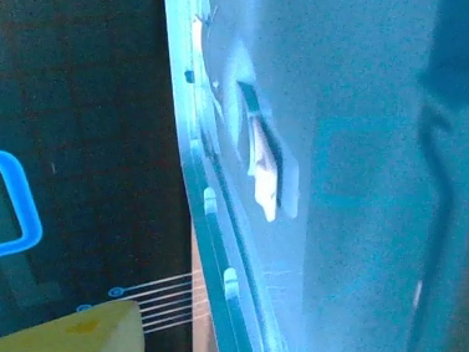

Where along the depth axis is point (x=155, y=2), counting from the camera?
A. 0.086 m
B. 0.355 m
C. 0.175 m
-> B. 0.355 m
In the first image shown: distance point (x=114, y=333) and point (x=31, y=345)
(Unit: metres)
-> 0.012 m
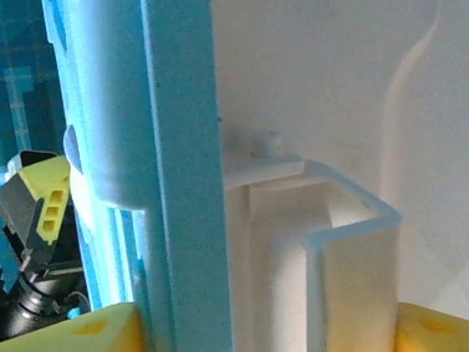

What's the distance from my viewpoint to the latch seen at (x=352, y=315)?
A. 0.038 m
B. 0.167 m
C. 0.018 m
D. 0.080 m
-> D. 0.080 m
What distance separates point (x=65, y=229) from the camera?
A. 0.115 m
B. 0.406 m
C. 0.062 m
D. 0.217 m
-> B. 0.406 m
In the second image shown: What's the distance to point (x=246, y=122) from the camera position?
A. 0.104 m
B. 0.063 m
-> A. 0.104 m
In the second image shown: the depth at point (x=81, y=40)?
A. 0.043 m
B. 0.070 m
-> B. 0.070 m
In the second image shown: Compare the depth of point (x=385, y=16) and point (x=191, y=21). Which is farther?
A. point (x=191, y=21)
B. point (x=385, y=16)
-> B. point (x=385, y=16)
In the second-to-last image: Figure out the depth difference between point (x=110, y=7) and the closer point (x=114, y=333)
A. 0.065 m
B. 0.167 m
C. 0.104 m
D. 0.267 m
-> D. 0.267 m
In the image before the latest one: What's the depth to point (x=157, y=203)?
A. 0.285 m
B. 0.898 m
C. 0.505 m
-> C. 0.505 m
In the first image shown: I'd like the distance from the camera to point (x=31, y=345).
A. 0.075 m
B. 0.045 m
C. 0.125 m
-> A. 0.075 m
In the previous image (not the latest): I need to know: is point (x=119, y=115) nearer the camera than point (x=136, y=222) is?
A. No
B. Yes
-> B. Yes
